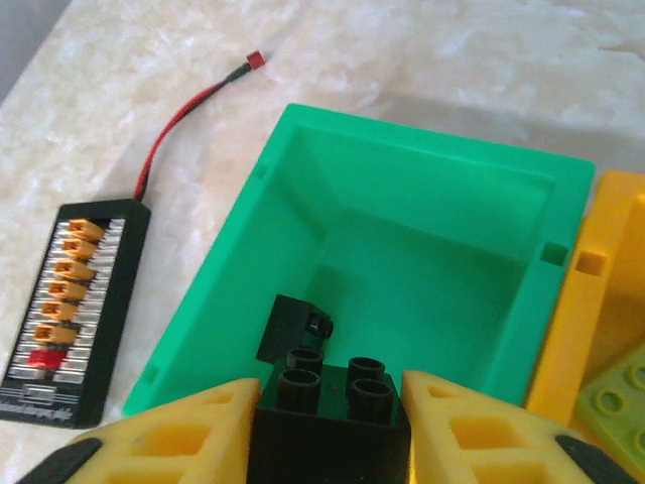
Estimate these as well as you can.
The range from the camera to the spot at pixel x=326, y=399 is 84 mm.
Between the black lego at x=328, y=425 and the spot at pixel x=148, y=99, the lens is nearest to the black lego at x=328, y=425.
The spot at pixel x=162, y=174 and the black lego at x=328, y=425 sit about 260 mm from each other.
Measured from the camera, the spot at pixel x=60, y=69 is 380 mm away.
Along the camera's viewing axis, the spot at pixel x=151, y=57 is 345 mm out.
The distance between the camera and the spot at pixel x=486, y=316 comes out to 189 mm.
